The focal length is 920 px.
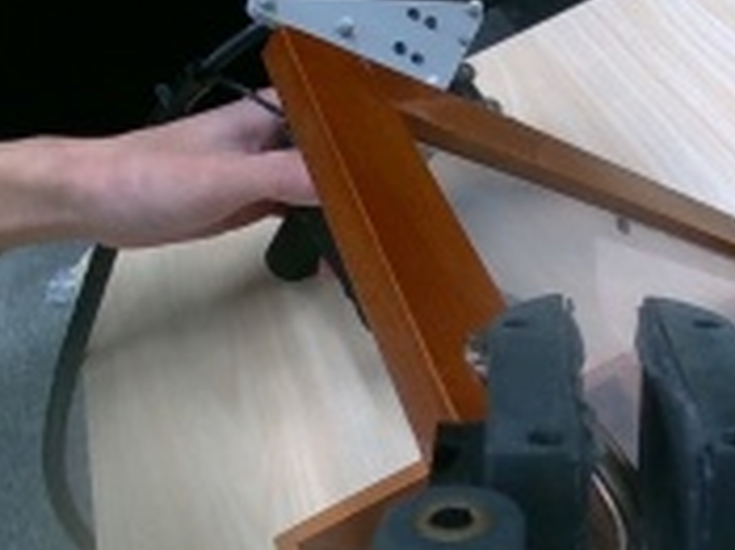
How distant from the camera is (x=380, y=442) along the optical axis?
0.38m

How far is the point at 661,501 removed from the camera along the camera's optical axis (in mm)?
86

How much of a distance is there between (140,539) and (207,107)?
18.7cm

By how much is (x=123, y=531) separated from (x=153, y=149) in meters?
0.16

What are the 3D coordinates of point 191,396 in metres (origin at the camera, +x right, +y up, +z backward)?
(-0.080, -0.058, -0.445)

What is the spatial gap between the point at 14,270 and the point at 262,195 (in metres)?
1.63

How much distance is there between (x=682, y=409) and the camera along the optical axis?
3.22 inches

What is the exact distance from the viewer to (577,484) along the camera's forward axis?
0.08 m

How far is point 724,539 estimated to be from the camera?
0.07 m

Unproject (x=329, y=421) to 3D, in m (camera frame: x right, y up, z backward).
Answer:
(-0.015, -0.064, -0.401)

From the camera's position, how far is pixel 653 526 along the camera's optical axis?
3.55 inches

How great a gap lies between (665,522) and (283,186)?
0.29 m

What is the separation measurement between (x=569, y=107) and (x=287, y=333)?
0.19 m

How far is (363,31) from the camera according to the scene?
0.34m

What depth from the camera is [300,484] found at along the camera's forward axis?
1.261 feet

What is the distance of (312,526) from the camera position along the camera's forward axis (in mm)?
305

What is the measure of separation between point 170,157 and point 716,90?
0.27 meters

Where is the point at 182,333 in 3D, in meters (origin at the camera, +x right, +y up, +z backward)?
(-0.089, -0.030, -0.478)
